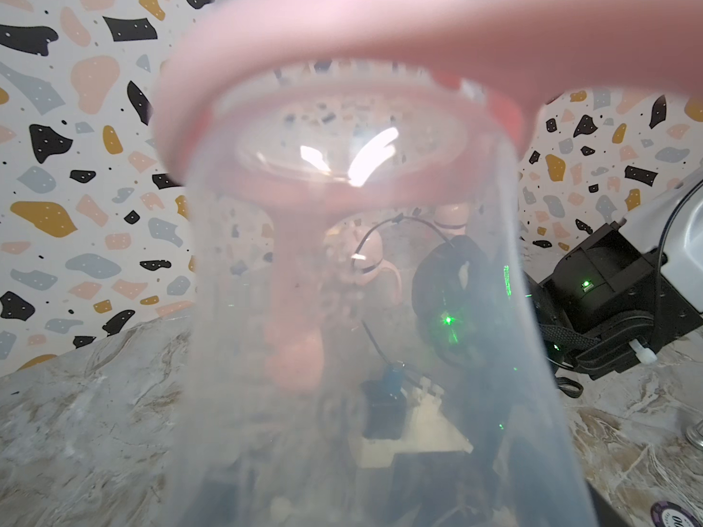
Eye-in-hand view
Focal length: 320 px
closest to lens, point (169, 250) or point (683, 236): Point (683, 236).
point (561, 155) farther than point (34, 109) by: 24.7 centimetres.
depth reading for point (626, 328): 19.0 centimetres.
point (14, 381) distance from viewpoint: 47.4 centimetres.
